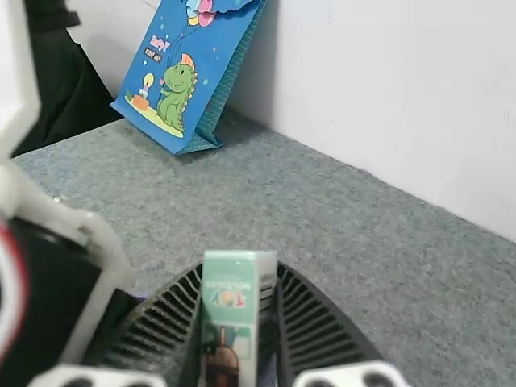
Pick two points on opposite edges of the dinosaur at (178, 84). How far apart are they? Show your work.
Physical size: about 10.6 cm
Edges: (168, 124), (186, 54)
Apparent size = sqrt((186 - 168)^2 + (124 - 54)^2) = 72 px
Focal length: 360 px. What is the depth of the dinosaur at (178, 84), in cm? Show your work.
Depth = focal length * physical size / apparent size = 360 * 10.6 / 72 = 53.0 cm
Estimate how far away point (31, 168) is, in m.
0.495
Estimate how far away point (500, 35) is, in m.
0.327
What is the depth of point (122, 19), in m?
0.752
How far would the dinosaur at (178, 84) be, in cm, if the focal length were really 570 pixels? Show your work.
Depth = focal length * physical size / apparent size = 570 * 10.6 / 72 = 83.9 cm
